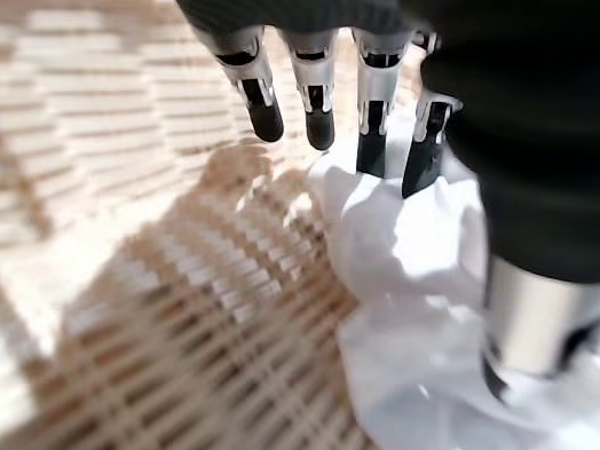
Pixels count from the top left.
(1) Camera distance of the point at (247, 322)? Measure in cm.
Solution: 14.1
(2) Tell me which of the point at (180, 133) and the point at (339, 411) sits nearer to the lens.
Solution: point at (339, 411)
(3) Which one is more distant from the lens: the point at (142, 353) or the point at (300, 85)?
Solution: point at (300, 85)
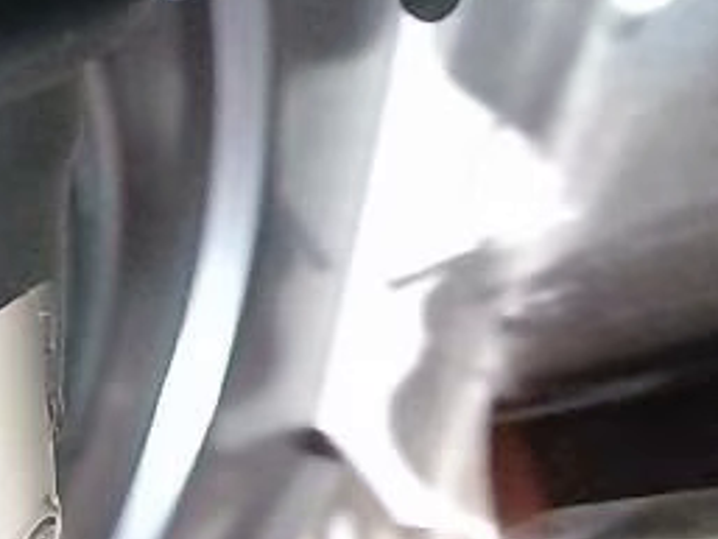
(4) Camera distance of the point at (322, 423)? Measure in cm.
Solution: 73.2
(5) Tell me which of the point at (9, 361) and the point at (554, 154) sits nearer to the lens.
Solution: point at (9, 361)
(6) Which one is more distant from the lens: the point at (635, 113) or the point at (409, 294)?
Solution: point at (409, 294)
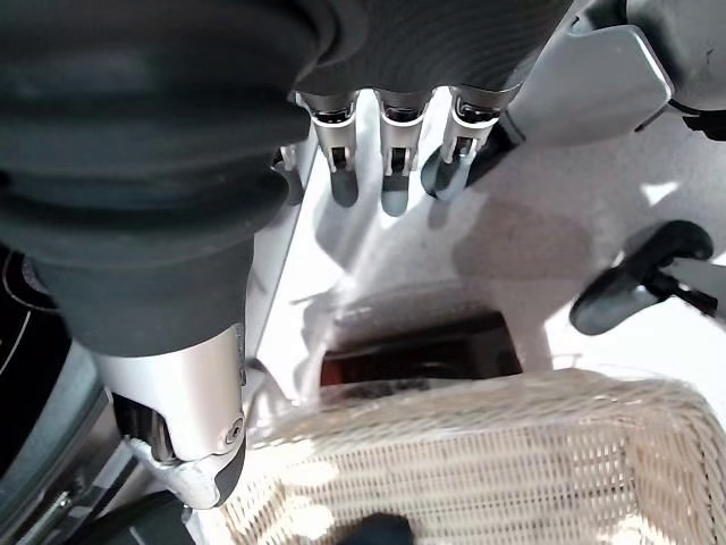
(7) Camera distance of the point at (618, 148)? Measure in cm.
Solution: 48.4
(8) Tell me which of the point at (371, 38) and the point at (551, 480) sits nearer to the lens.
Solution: point at (371, 38)
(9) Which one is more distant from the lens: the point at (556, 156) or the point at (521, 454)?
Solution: point at (556, 156)
